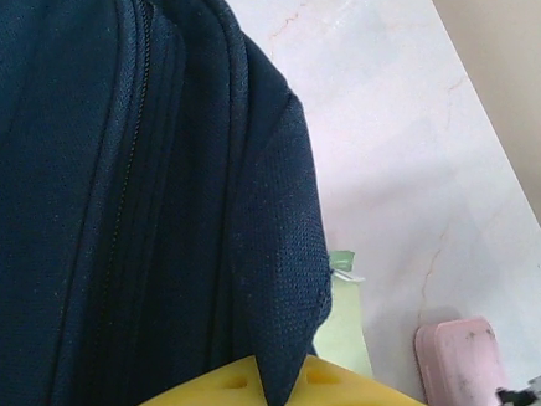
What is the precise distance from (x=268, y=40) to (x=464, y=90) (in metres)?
0.314

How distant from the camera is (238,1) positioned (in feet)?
1.499

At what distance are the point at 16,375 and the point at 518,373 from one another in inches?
20.60

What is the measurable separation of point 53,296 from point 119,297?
1.5 cm

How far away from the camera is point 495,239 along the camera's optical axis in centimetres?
56.4

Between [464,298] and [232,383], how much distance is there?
1.534 feet

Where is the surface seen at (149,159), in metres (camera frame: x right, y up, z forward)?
(-0.032, 0.011, 0.127)

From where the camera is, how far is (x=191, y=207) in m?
0.120

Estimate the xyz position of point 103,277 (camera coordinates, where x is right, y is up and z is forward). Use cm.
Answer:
(-4.0, -1.8, 11.7)

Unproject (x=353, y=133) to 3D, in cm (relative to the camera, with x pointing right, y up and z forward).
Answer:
(8.2, 6.9, 48.6)

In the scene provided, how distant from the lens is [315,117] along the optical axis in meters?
0.464

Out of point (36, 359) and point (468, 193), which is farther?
point (468, 193)

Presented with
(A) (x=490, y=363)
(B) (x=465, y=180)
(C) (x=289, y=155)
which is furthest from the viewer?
(B) (x=465, y=180)

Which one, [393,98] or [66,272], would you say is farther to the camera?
[393,98]

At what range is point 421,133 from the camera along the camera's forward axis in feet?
1.813

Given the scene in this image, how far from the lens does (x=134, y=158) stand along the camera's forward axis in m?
0.126

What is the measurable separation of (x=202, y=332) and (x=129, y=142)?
0.168ft

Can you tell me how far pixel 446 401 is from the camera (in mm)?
411

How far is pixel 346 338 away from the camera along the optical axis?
395mm

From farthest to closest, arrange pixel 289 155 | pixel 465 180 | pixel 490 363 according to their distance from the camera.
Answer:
1. pixel 465 180
2. pixel 490 363
3. pixel 289 155

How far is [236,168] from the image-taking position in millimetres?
112

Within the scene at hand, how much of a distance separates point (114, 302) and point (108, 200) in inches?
0.97

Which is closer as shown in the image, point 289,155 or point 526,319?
point 289,155
